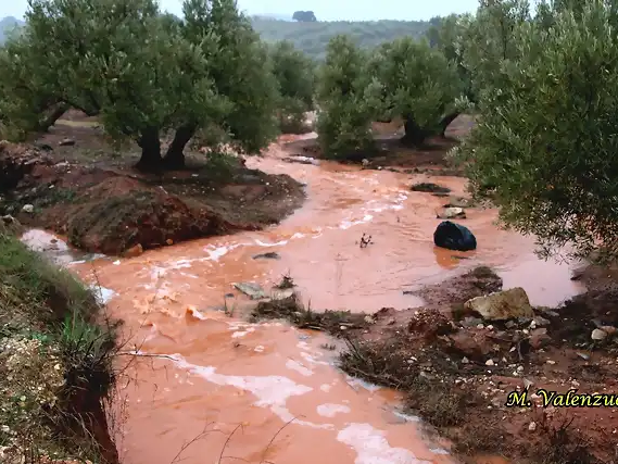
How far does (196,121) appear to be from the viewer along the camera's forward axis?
20996 mm

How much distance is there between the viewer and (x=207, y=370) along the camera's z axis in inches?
340

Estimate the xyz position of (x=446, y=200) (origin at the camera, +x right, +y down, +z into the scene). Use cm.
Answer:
(531, -121, 2152)

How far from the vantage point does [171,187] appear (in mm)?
19790

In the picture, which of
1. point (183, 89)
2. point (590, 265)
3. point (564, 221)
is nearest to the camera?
point (564, 221)

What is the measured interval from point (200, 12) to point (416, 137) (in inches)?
661

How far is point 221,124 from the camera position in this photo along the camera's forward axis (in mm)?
22232

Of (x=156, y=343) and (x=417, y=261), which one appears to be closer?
(x=156, y=343)

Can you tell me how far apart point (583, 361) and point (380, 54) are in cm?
2907

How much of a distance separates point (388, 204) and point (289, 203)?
12.3 ft

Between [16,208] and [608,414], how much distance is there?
1709cm

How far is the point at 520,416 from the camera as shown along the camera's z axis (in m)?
6.80

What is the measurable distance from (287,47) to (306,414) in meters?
41.5

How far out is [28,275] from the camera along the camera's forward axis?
8170 mm

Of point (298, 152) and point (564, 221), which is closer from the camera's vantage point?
point (564, 221)

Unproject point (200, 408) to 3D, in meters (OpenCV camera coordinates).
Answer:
(-1.45, 2.35, 7.54)

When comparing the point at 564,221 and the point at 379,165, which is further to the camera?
the point at 379,165

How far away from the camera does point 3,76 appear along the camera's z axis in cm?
1906

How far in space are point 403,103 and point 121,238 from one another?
21.6m

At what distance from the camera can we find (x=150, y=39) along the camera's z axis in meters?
19.6

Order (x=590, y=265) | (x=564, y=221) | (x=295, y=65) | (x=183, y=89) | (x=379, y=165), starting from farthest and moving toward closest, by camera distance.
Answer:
(x=295, y=65), (x=379, y=165), (x=183, y=89), (x=590, y=265), (x=564, y=221)

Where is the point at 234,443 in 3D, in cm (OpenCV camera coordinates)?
(-89, 253, 673)

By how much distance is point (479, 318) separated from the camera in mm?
9792
